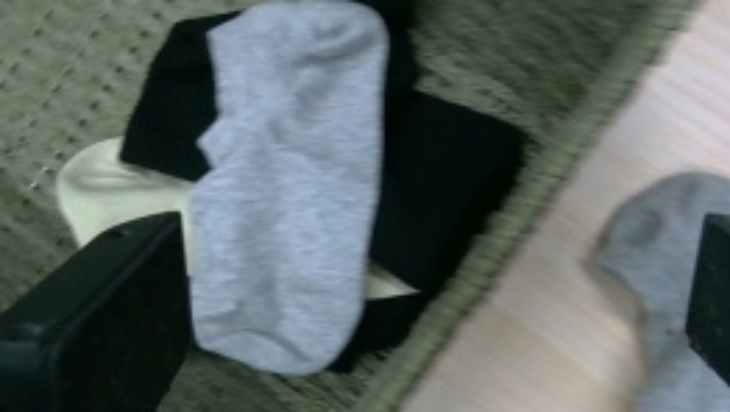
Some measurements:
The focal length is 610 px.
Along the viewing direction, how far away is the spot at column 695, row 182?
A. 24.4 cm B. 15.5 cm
A
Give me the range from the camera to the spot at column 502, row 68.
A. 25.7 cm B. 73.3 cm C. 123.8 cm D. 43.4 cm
A
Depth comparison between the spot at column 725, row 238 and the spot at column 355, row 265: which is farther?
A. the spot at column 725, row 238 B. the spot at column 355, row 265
B
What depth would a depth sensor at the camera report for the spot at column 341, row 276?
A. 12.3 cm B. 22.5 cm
B
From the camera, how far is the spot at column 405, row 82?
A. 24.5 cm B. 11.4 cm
A
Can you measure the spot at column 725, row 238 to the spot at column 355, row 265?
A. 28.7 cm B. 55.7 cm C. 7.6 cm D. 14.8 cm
D
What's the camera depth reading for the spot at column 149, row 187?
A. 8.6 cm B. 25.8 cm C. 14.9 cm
B
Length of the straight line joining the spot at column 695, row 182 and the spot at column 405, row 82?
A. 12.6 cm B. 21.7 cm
A
